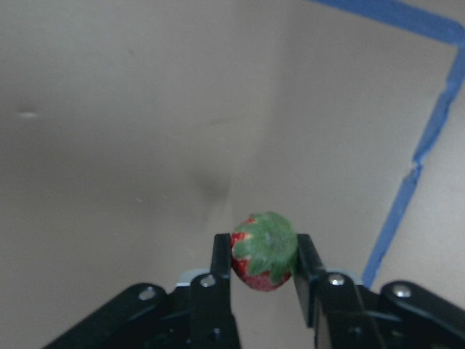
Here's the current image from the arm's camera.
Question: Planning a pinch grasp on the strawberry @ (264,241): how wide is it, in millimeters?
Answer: 26

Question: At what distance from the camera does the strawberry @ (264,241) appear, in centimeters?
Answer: 13.5

